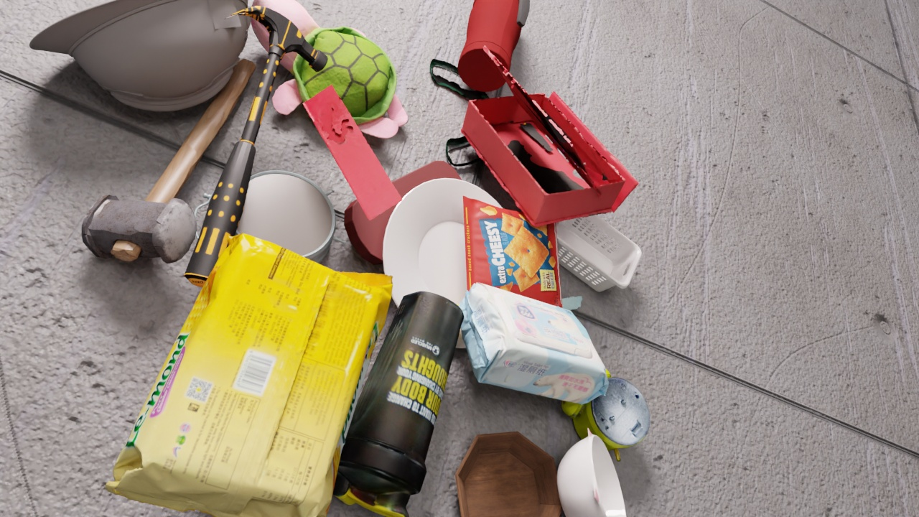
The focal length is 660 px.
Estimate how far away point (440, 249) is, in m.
0.80
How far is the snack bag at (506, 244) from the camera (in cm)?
82.1
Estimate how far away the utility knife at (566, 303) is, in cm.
82.9
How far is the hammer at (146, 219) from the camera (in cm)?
73.9
